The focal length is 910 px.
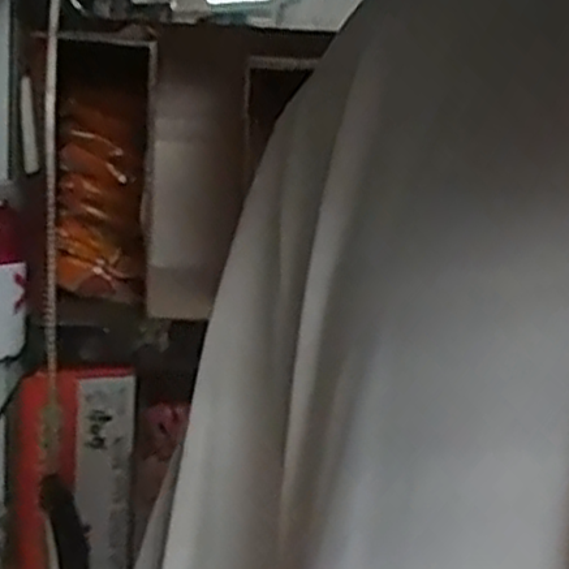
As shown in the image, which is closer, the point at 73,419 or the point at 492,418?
the point at 492,418

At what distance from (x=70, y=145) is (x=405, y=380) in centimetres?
118.2

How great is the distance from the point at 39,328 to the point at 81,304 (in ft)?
0.65

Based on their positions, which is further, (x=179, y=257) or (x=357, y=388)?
(x=179, y=257)

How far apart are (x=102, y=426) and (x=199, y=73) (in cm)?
50.3

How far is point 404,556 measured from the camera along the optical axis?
0.21m

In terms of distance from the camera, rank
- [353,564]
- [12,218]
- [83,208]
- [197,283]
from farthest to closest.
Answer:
[83,208], [197,283], [12,218], [353,564]

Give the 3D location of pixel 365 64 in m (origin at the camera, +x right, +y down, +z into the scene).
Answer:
(0.025, -0.068, 0.279)

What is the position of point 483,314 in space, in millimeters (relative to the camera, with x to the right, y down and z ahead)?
(47, 7, 216)

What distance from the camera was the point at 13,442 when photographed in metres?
1.11

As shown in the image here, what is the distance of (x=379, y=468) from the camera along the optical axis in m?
0.23

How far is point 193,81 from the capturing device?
125.9 centimetres

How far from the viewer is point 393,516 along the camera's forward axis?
0.718 ft

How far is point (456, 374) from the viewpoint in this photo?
0.709ft

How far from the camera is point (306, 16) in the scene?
111.9cm

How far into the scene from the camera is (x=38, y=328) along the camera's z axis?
1.03 m

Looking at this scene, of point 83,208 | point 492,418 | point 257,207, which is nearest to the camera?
point 492,418

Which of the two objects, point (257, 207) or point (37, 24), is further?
point (37, 24)

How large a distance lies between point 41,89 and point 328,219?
82.6 centimetres

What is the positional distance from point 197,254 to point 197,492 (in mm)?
960

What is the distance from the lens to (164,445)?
141.1cm

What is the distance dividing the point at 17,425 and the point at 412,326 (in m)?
0.96

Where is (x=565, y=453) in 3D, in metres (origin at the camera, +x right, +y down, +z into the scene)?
(0.057, 0.034, 0.187)
